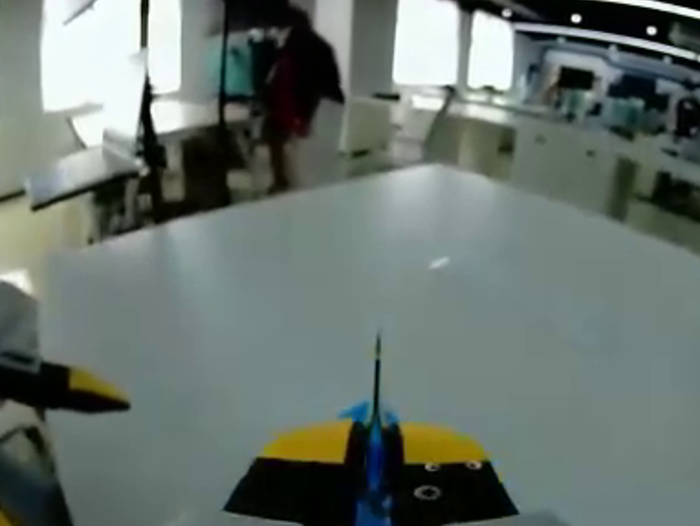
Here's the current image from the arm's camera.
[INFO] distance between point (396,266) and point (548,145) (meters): 2.236
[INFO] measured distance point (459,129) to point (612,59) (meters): 3.131
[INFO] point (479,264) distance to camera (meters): 0.629
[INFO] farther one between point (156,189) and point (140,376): point (156,189)
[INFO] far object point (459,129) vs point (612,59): point (612,59)
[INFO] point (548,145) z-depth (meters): 2.287
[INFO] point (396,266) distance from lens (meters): 0.616
